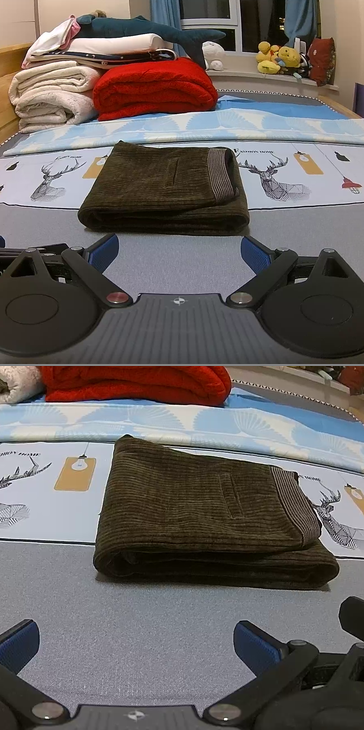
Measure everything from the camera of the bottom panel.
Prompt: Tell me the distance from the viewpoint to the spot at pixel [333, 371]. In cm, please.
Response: About 124.7 centimeters.

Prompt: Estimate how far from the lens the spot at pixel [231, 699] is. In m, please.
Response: About 0.066 meters.

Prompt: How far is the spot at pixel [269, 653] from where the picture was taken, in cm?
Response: About 10.2 centimeters.

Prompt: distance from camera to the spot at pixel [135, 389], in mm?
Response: About 819 millimeters.

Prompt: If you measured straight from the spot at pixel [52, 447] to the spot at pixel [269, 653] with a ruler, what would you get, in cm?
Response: About 54.8 centimeters.

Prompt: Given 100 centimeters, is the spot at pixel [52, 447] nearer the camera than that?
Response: Yes.

